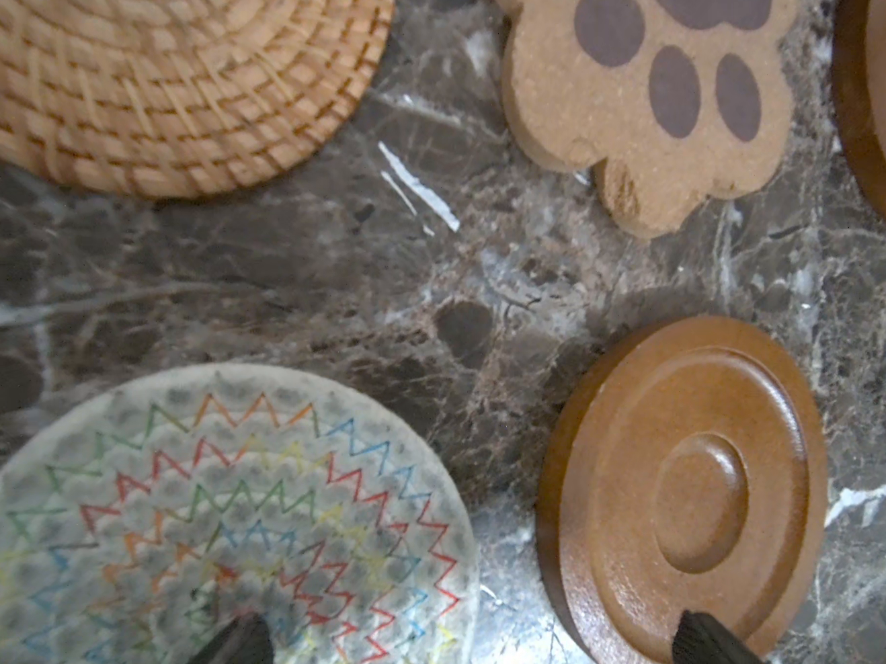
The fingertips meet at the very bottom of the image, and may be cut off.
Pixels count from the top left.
TCP to the beige woven round along tool axis - 4.2 centimetres
TCP to the brown wooden coaster at 683,482 along tool axis - 5.0 centimetres
the beige woven round left/right of gripper - left
